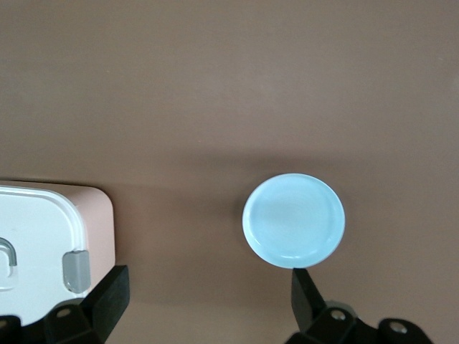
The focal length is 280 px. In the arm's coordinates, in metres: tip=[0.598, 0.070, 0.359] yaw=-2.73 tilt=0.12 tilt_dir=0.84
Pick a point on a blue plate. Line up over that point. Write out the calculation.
Blue plate: pixel (294, 220)
Spot straight below the gripper: (244, 173)
Error right in the image: about 0.093 m
Error up in the image: about -0.087 m
Image right, in the arm's axes = (cos(yaw), sin(yaw)) = (cos(-2.73), sin(-2.73)) = (-0.916, -0.400)
Image up, in the arm's axes = (-sin(yaw), cos(yaw)) = (0.400, -0.916)
Move = error right * image right + error up * image up = 0.093 * (-0.916, -0.400) + (-0.087) * (0.400, -0.916) = (-0.120, 0.042) m
Goal = tip + move = (0.598, 0.070) + (-0.120, 0.042) = (0.478, 0.112) m
Distance to move = sqrt((-0.120)^2 + 0.042^2) = 0.127 m
Lined up before the move (within 0.02 m)? 0.127 >= 0.02, so no
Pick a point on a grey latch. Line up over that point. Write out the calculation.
Grey latch: pixel (75, 261)
Spot straight below the gripper: (244, 173)
Error right in the image: about -0.240 m
Error up in the image: about -0.106 m
Image right, in the arm's axes = (cos(yaw), sin(yaw)) = (cos(-2.73), sin(-2.73)) = (-0.916, -0.400)
Image up, in the arm's axes = (-sin(yaw), cos(yaw)) = (0.400, -0.916)
Move = error right * image right + error up * image up = -0.240 * (-0.916, -0.400) + (-0.106) * (0.400, -0.916) = (0.177, 0.193) m
Goal = tip + move = (0.598, 0.070) + (0.177, 0.193) = (0.775, 0.263) m
Distance to move = sqrt(0.177^2 + 0.193^2) = 0.262 m
Lined up before the move (within 0.02 m)? 0.262 >= 0.02, so no
